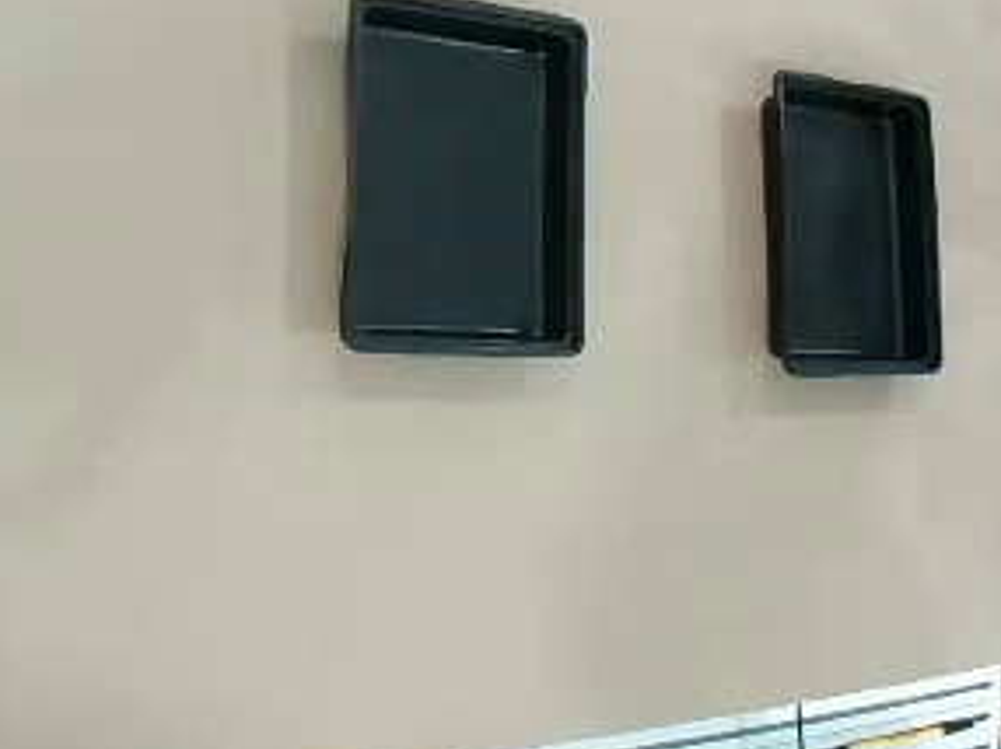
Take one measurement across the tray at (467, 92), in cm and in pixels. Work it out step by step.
Real size ≈ 12.8 cm
Edges: (353, 171), (584, 174)
Size in the image = √((584 - 353)² + (174 - 171)²) = 231 px
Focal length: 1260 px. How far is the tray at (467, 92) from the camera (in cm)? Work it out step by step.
Depth = focal length · real size / size in the image = 1260 · 12.8 / 231 = 69.8 cm
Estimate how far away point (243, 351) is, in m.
0.63
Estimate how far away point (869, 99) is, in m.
0.80
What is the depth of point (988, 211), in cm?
87.9
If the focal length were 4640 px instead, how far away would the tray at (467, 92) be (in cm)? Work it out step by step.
Depth = focal length · real size / size in the image = 4640 · 12.8 / 231 = 257.1 cm
